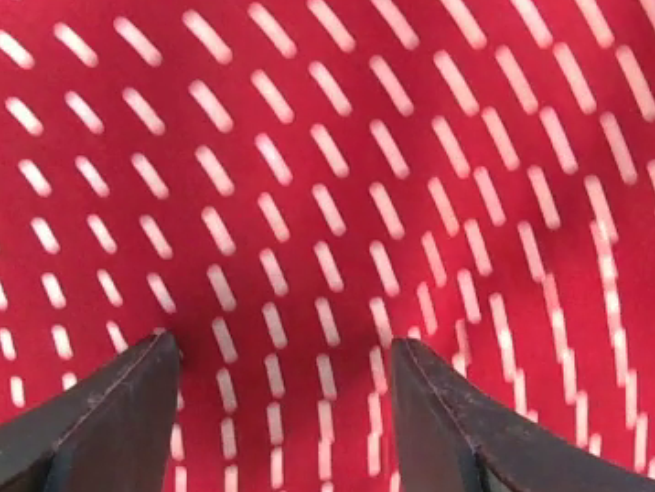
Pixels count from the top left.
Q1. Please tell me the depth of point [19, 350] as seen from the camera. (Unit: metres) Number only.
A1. 0.153

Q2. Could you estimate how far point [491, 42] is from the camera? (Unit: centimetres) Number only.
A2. 13.2

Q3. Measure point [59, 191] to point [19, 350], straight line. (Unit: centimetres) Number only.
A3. 3.8

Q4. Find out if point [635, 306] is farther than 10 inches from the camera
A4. No

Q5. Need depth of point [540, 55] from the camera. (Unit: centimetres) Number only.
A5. 13.2

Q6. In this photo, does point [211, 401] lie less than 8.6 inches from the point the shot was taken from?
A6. Yes

